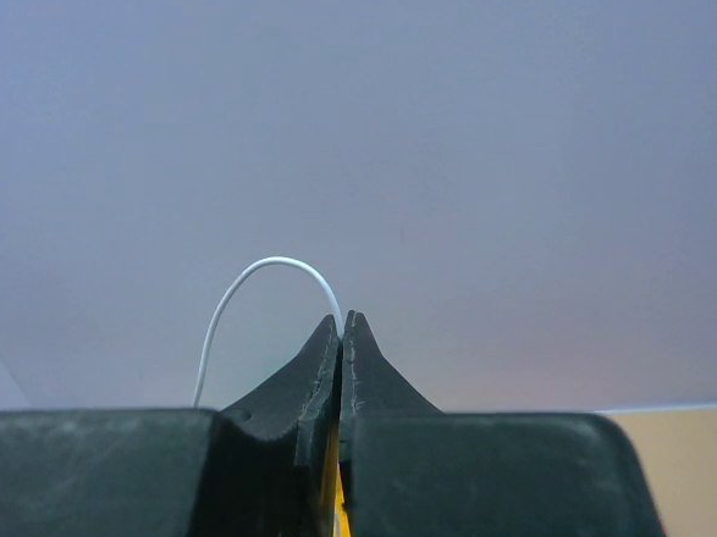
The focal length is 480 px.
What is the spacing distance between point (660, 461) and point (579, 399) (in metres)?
0.123

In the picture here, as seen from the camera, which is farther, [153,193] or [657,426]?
[657,426]

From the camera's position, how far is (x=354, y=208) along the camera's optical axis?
23.06 inches

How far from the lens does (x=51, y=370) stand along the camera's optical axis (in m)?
0.778

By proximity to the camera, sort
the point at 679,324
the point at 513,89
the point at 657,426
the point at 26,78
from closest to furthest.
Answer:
the point at 513,89 < the point at 26,78 < the point at 679,324 < the point at 657,426

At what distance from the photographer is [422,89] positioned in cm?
50.2

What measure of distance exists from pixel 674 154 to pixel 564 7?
0.206 m

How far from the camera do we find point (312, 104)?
51.9 cm

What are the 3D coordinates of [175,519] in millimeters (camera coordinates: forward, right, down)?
(30, -11, 16)

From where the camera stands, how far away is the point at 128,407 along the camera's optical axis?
31.78 inches

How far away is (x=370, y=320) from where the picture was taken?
672 mm

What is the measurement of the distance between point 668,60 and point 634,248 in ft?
0.707

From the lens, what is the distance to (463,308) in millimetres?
647

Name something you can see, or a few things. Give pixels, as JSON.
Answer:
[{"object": "white cable", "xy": [252, 269]}]

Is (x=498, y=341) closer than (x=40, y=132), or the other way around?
(x=40, y=132)

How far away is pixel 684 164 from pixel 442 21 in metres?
0.311

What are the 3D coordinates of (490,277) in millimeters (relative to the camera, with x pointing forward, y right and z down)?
(619, 169, 12)

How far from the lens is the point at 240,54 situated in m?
0.495
